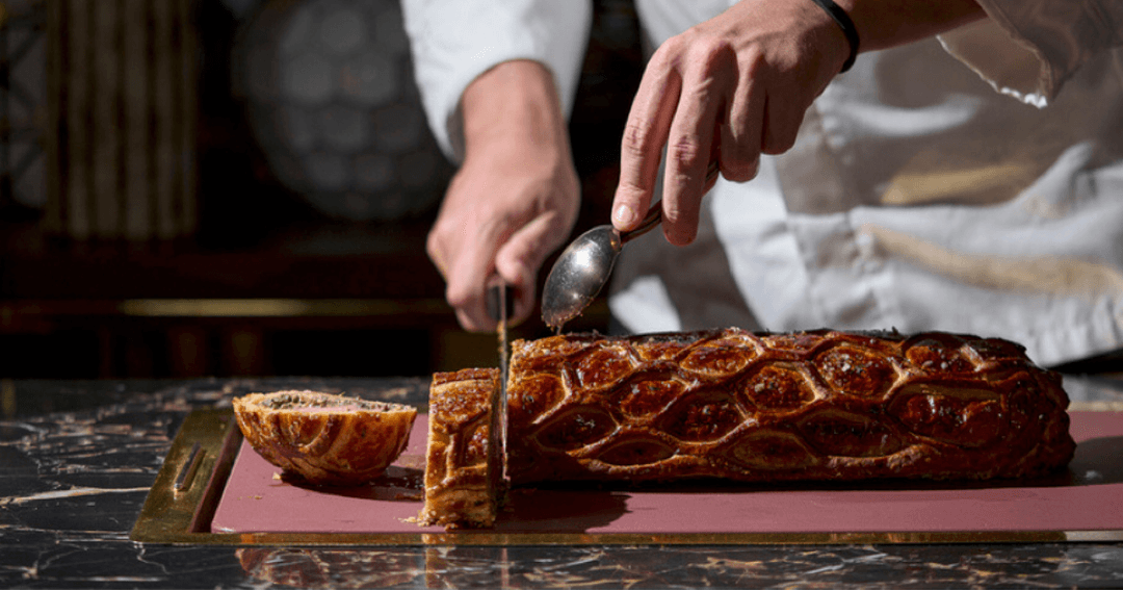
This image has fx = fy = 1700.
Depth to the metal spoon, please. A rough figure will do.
Approximately 82 cm.
